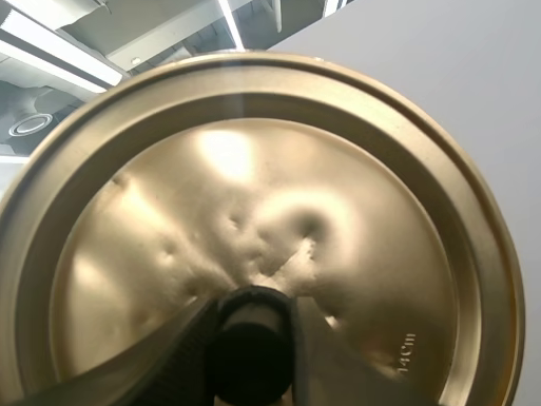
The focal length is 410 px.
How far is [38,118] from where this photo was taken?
258.9 centimetres

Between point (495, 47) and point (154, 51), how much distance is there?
7.894 feet

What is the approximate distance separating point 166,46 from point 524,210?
2436 millimetres

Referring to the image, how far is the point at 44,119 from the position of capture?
2603 mm

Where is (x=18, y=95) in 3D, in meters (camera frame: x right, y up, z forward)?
(-1.429, 0.611, 2.431)

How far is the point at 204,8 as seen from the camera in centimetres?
218.0

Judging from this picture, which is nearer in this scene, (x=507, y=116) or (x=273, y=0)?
(x=507, y=116)

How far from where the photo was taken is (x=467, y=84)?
0.999 ft

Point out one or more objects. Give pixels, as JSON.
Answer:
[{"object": "lid", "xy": [375, 204]}]

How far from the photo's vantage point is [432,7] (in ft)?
0.979

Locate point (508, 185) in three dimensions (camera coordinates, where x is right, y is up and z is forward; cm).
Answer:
(19.0, 1.4, 31.3)

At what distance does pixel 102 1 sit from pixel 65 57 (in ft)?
1.044

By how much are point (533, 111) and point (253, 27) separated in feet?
7.845

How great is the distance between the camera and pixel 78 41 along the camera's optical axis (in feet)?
6.900

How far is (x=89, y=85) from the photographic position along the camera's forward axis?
226.2cm

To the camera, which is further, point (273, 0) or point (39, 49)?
point (273, 0)

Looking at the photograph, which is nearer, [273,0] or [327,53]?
[327,53]

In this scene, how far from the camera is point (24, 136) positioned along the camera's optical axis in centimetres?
253.2
